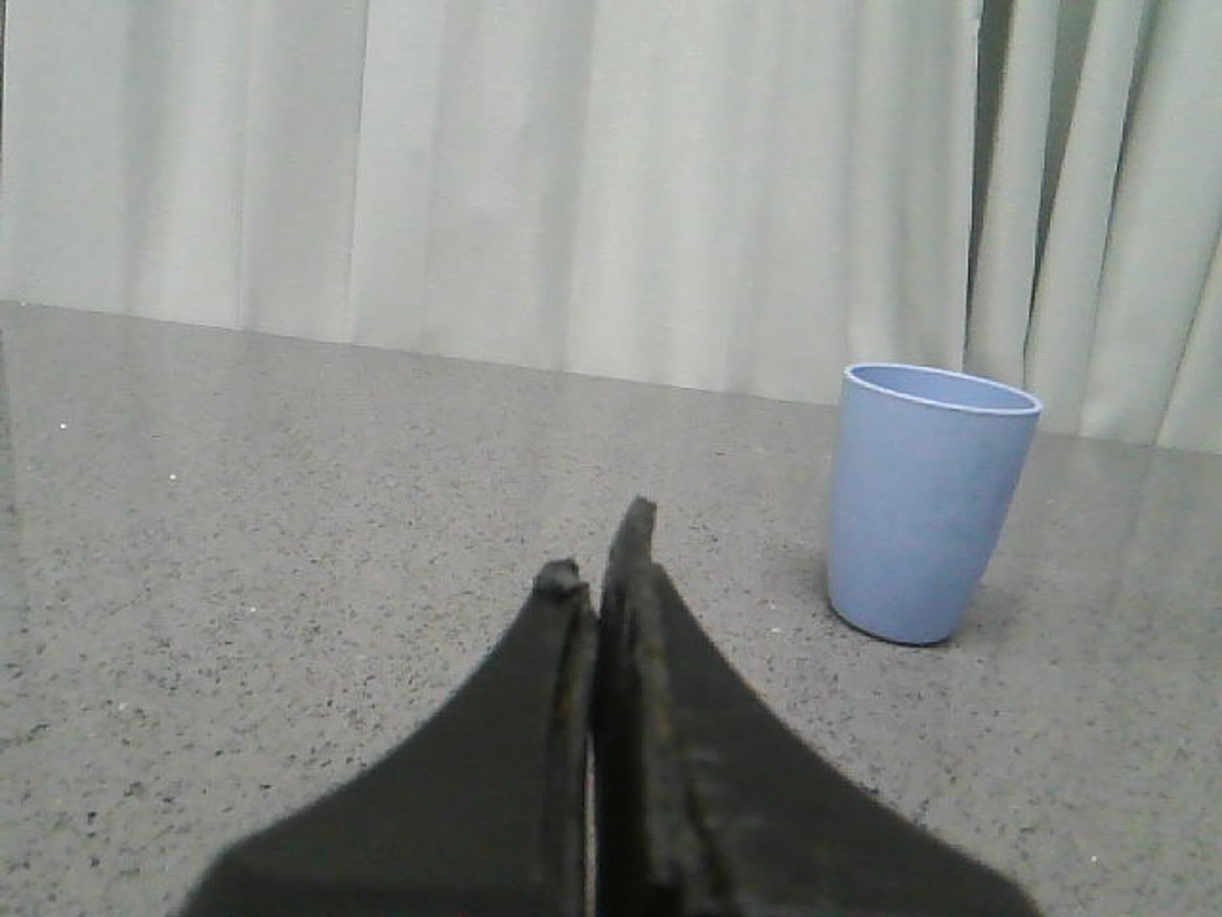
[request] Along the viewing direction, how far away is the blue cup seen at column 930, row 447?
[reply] 35.9 cm
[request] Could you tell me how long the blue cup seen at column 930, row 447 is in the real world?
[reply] 12.2 cm
